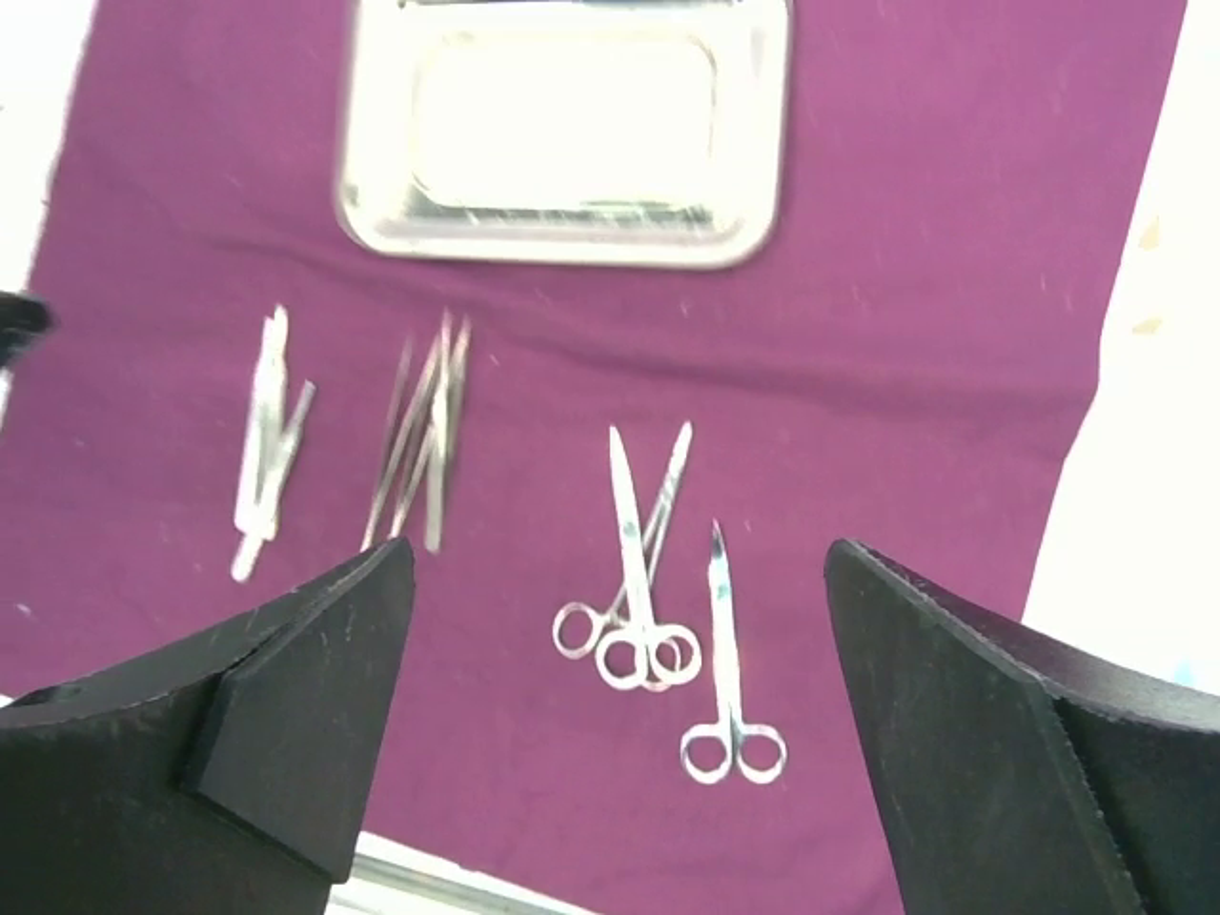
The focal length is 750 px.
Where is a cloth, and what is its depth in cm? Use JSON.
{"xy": [883, 382], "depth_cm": 38.7}
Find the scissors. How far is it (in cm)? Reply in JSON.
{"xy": [731, 732], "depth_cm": 39.6}
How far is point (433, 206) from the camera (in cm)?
42.8
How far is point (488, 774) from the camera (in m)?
0.417
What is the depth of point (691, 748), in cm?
39.9
